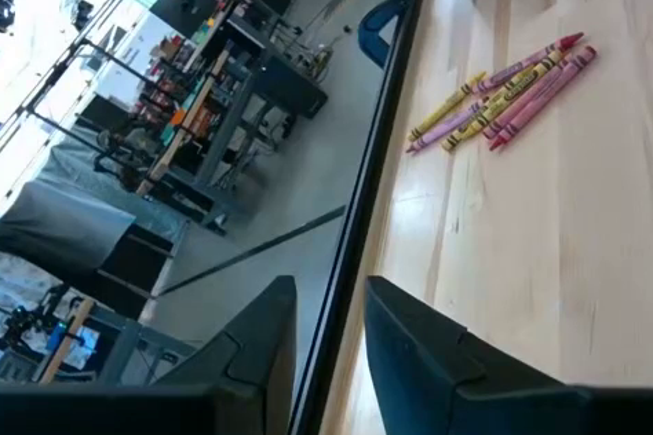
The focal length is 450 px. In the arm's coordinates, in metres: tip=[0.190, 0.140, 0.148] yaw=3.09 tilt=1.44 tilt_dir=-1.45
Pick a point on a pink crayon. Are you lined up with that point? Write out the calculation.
Pink crayon: pixel (458, 120)
Going straight down, the gripper lands: below the picture
Offset right in the picture ≈ 0.029 m
Offset up in the picture ≈ 0.306 m
Picture right, in the arm's axes = (cos(yaw), sin(yaw)) = (cos(3.09), sin(3.09)) = (-0.999, 0.052)
Picture up, in the arm's axes = (-sin(yaw), cos(yaw)) = (-0.052, -0.999)
Move = offset right · picture right + offset up · picture up = 0.029 · (-0.999, 0.052) + 0.306 · (-0.052, -0.999) = (-0.045, -0.304) m
Target = tip + move = (0.190, 0.140) + (-0.045, -0.304) = (0.145, -0.164) m
Length of the move = √((-0.045)² + (-0.304)²) = 0.307 m
Lined up (within 0.02 m)? 0.307 ≥ 0.02, so no
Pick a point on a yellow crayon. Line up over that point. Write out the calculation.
Yellow crayon: pixel (525, 79)
Going straight down, the gripper lands: below the picture
Offset right in the picture ≈ 0.087 m
Offset up in the picture ≈ 0.270 m
Picture right, in the arm's axes = (cos(yaw), sin(yaw)) = (cos(3.09), sin(3.09)) = (-0.999, 0.052)
Picture up, in the arm's axes = (-sin(yaw), cos(yaw)) = (-0.052, -0.999)
Move = offset right · picture right + offset up · picture up = 0.087 · (-0.999, 0.052) + 0.270 · (-0.052, -0.999) = (-0.101, -0.265) m
Target = tip + move = (0.190, 0.140) + (-0.101, -0.265) = (0.089, -0.125) m
Length of the move = √((-0.101)² + (-0.265)²) = 0.284 m
Lined up already (within 0.02 m)? 0.284 ≥ 0.02, so no
